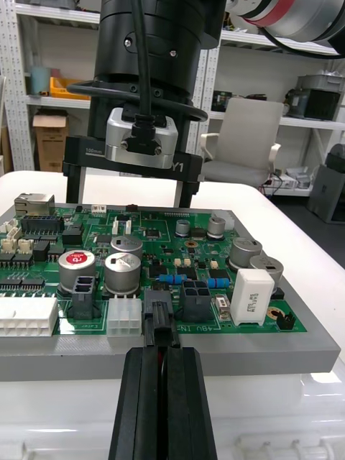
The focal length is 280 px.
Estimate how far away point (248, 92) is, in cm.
265.9
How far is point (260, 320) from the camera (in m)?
0.13
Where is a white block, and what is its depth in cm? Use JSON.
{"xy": [251, 295], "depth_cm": 12.1}
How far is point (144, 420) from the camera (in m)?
0.07
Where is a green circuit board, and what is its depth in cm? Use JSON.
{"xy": [156, 248], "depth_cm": 18.5}
